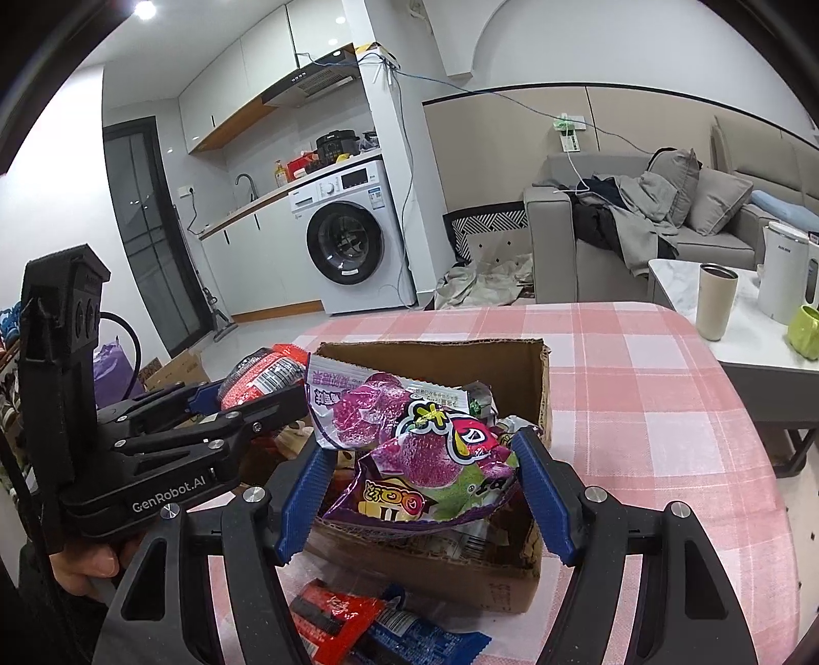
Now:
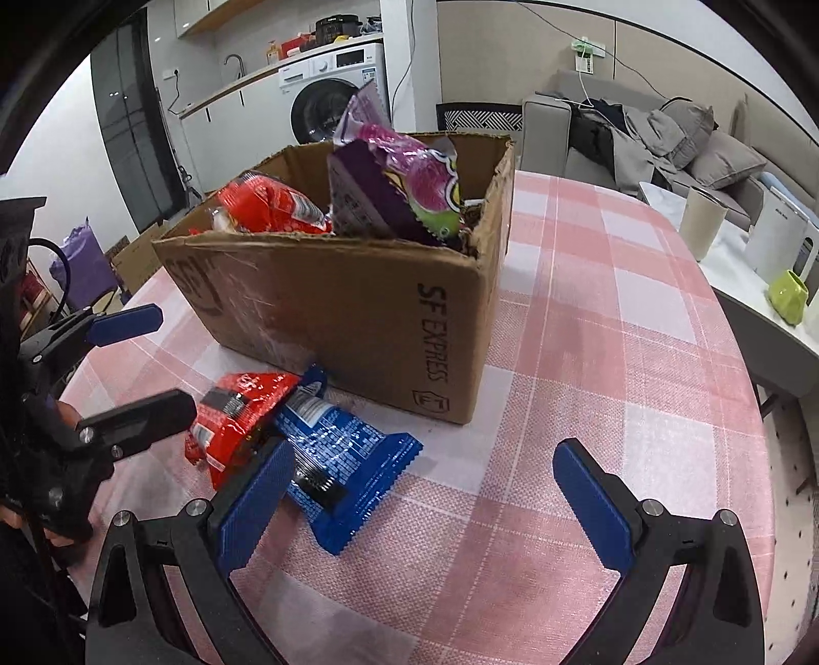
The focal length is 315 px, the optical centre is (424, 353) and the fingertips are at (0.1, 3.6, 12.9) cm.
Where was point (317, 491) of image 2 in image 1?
out of view
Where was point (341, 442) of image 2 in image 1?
[427, 647]
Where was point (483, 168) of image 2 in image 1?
[520, 373]
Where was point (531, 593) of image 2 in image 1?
out of view
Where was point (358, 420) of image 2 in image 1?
[438, 629]
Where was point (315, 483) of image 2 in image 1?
out of view
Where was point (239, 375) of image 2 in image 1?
[327, 594]
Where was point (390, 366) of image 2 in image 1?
[464, 595]
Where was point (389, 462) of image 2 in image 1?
[466, 653]
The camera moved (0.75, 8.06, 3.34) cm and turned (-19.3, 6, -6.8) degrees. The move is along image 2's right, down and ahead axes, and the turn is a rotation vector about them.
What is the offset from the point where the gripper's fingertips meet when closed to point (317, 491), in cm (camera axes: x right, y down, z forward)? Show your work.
Same point in image 1: out of view, so can't triangulate
Estimated depth ≈ 13.1 cm
Right of the camera ≈ -5.0 cm
Down from the camera ≈ 6.4 cm
From the fingertips = (right, down, depth) − fingertips = (-5.0, 6.4, 13.1) − (0.1, 3.6, 12.9) = (-5.1, 2.8, 0.2) cm
Is that point where the fingertips would close? no
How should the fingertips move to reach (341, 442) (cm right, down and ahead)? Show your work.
Same point in image 1: (427, 647)
Lens distortion: too large to triangulate
Estimated depth ≈ 14.4 cm
Right of the camera ≈ -4.0 cm
Down from the camera ≈ 4.3 cm
From the fingertips = (right, down, depth) − fingertips = (-4.0, 4.3, 14.4) − (0.1, 3.6, 12.9) = (-4.1, 0.7, 1.5) cm
Is that point where the fingertips would close? maybe
